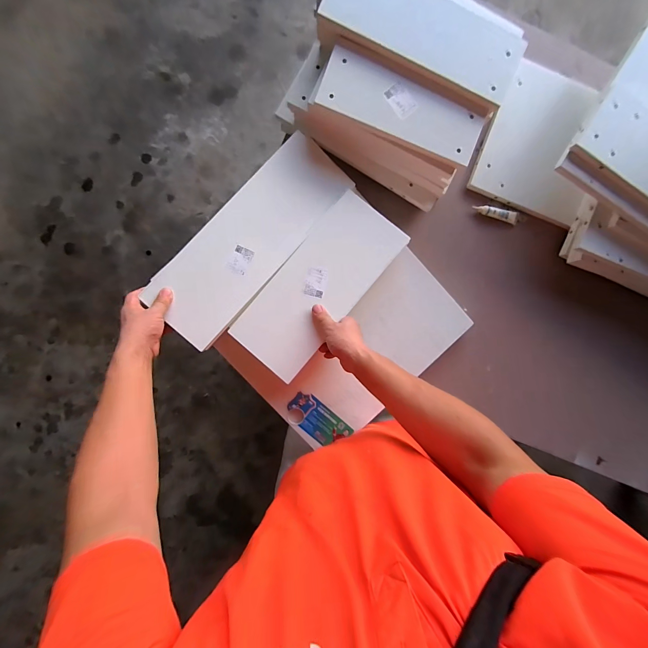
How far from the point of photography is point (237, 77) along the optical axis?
54.67 inches

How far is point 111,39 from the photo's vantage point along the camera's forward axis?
132.5 centimetres

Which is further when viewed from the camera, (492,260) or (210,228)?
(492,260)

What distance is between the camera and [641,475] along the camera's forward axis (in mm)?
731

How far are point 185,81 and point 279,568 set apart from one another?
1.805m

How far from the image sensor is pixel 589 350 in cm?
76.2

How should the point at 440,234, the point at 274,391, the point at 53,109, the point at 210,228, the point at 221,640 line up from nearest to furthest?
the point at 221,640 → the point at 210,228 → the point at 274,391 → the point at 440,234 → the point at 53,109

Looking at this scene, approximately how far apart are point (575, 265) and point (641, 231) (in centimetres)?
12.0

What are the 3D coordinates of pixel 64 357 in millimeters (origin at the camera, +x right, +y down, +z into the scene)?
(-1216, 155, 1408)

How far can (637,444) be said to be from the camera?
73.7cm

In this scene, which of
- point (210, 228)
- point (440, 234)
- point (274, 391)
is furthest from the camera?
point (440, 234)

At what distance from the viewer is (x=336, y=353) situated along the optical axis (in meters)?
0.520

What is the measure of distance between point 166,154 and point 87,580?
153.6 cm

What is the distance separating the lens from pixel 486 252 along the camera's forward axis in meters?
0.738

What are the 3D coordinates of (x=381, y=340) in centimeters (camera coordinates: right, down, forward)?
(12.6, 3.6, 65.7)

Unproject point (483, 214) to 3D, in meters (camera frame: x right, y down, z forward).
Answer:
(0.369, -0.253, 0.696)

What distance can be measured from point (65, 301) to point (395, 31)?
5.277 feet

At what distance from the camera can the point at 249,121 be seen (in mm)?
1499

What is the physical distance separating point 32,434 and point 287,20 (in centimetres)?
231.1

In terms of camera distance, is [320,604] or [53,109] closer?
[320,604]

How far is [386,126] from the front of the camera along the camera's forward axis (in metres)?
0.546

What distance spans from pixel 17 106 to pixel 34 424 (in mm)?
1428

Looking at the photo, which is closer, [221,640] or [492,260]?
[221,640]
